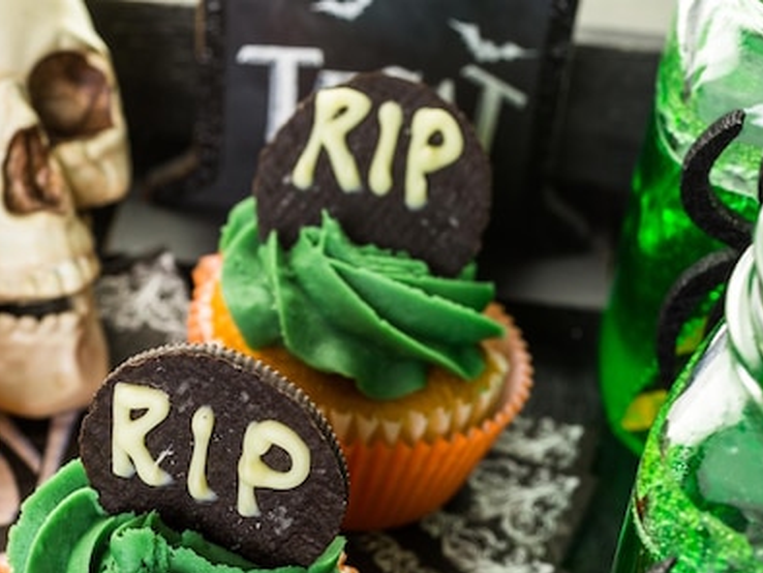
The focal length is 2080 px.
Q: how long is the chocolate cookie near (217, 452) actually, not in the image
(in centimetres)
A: 4.6 cm.
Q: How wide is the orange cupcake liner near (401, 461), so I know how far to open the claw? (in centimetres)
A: 6.5 cm.
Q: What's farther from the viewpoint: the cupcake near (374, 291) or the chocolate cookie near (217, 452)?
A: The cupcake.
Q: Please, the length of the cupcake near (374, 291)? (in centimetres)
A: 8.7 cm.
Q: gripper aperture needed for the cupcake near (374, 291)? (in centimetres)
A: 5.8 cm.
